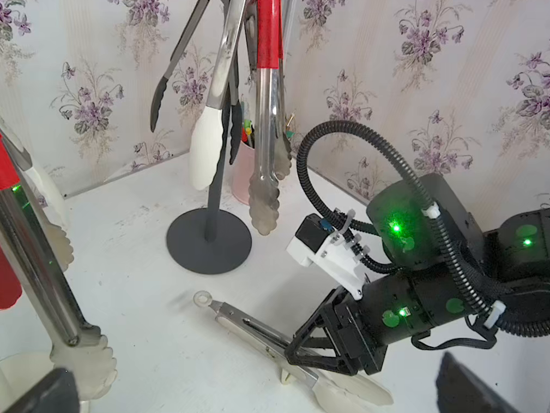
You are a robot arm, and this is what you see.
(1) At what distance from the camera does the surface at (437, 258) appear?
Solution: ~32.1 centimeters
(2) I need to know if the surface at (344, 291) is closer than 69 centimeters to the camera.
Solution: yes
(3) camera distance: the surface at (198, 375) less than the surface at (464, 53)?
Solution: yes
